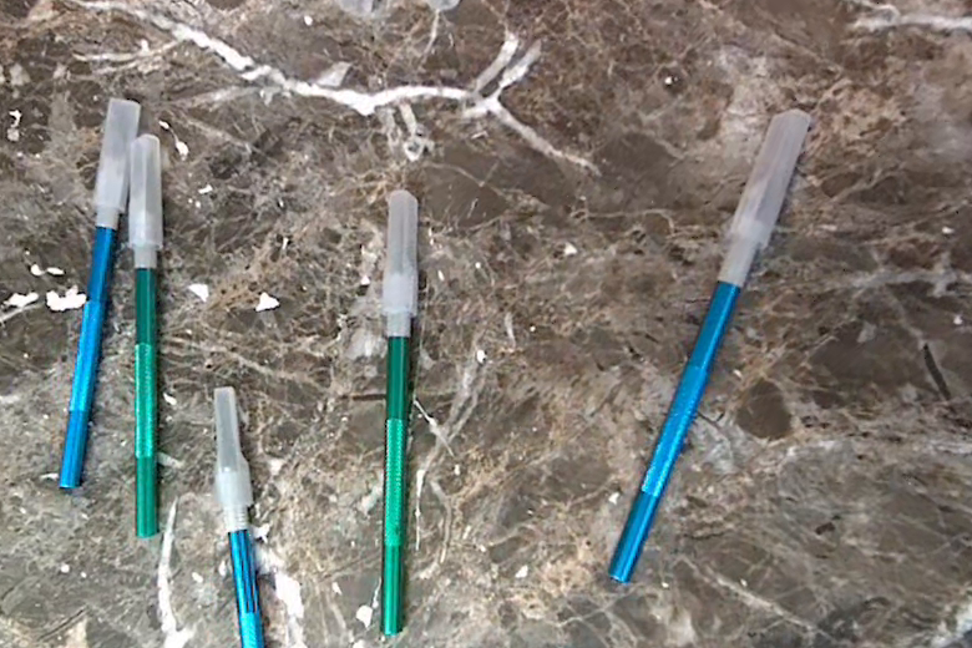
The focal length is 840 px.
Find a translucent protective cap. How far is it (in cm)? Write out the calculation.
Position in the image: (116, 109)
Edges: (104, 227), (125, 100)
Apparent size = sqrt((125 - 104)**2 + (227 - 100)**2) = 129 px
Actual size ~ 4.7 cm
Distance = focal length * actual size / apparent size = 840 * 4.7 / 129 = 30.6 cm
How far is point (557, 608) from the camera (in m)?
0.274
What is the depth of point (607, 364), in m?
0.278
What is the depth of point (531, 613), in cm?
27.5
